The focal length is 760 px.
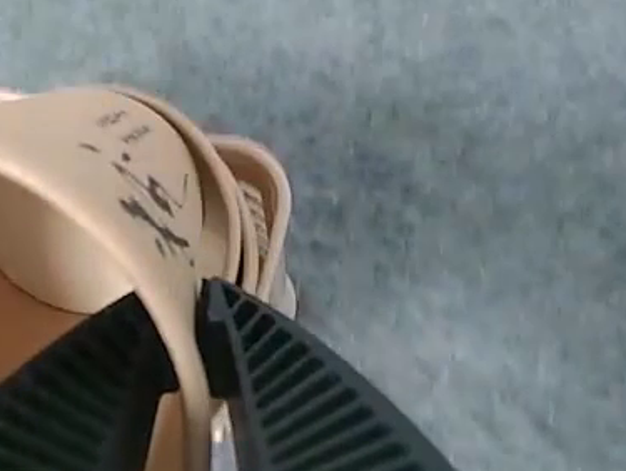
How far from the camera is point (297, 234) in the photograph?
13.61 inches

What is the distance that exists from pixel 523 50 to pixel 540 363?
0.462ft

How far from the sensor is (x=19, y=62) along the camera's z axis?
36.9 cm

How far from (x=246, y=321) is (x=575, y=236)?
25.0 centimetres

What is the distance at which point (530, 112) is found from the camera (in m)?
0.354

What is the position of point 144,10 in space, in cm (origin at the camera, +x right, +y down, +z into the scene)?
(-8.5, -11.4, 37.3)

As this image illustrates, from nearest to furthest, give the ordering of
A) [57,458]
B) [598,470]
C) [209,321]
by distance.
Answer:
[57,458]
[209,321]
[598,470]

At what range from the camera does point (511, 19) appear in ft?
1.194

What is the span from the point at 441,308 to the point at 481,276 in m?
0.022

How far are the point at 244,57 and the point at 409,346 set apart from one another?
156mm

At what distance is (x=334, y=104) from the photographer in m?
0.358

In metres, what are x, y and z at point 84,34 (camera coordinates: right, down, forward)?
(-0.116, -0.102, 0.371)

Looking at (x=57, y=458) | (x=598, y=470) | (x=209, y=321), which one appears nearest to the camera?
(x=57, y=458)

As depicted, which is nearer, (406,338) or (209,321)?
(209,321)

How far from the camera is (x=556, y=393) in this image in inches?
12.94

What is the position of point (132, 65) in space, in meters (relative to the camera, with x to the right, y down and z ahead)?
(-0.090, -0.084, 0.367)

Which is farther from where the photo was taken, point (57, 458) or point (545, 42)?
point (545, 42)

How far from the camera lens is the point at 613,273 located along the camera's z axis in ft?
1.110

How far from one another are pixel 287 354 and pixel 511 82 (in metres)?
0.277

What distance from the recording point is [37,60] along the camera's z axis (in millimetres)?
369

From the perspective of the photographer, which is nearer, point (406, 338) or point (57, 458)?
point (57, 458)

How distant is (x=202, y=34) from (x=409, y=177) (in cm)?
12.4

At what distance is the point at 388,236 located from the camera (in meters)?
0.344
